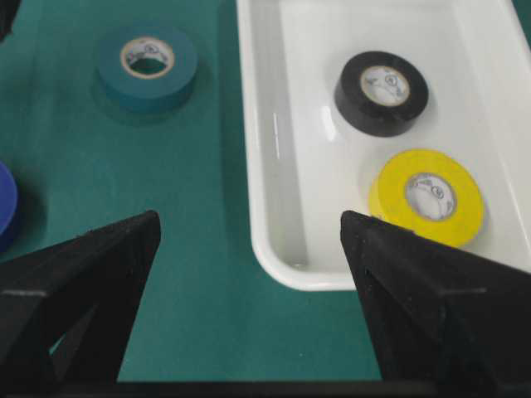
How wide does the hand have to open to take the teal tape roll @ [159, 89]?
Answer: 66 mm.
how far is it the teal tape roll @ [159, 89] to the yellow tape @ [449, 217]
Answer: 210 mm.
